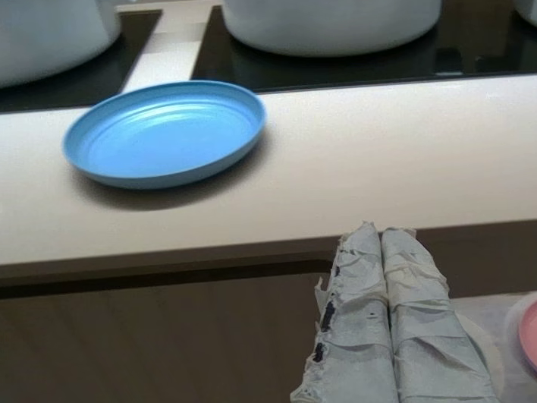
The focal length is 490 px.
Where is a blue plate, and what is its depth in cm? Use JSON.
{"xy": [168, 132], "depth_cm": 51.8}
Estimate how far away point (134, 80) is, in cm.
62.2
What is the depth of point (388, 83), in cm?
59.3
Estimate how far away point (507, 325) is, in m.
0.838
